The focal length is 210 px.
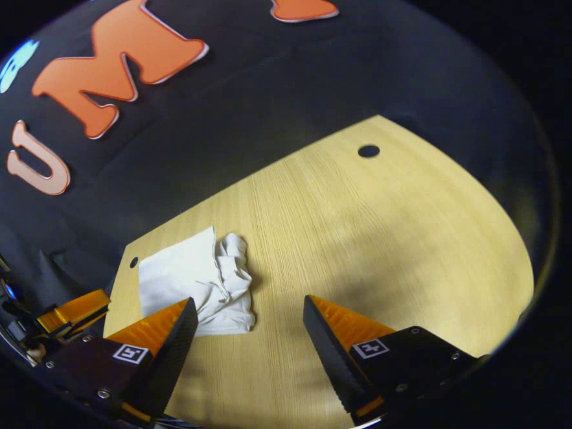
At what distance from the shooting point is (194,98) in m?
0.351

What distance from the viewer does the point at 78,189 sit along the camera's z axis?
0.387 meters

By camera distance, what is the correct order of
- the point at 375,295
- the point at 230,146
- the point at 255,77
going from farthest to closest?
1. the point at 230,146
2. the point at 255,77
3. the point at 375,295

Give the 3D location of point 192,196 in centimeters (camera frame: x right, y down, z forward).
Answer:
(-28.9, -6.3, 59.2)

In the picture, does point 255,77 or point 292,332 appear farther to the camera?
point 255,77

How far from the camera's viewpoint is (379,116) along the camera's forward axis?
0.526 m

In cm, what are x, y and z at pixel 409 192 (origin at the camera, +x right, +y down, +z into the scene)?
(23.3, -4.5, 33.4)

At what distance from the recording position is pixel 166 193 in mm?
546

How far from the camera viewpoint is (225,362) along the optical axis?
262 millimetres

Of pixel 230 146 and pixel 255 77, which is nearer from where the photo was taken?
pixel 255 77

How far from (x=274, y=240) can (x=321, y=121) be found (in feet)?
1.232

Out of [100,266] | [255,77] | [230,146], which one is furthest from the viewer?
[100,266]

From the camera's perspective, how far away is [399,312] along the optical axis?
223mm

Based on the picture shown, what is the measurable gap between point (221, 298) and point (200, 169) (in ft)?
1.284

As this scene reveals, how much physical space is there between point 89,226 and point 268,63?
840mm

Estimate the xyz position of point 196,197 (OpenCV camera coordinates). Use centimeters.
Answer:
(-27.7, -5.9, 60.1)

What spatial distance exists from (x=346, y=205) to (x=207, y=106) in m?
0.379

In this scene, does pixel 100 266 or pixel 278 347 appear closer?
pixel 278 347

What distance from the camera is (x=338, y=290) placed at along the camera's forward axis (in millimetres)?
288

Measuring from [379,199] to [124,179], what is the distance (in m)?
0.636

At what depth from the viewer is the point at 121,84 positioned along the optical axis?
0.779 feet

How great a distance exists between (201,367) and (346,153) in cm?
61.4

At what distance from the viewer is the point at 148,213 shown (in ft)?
1.907
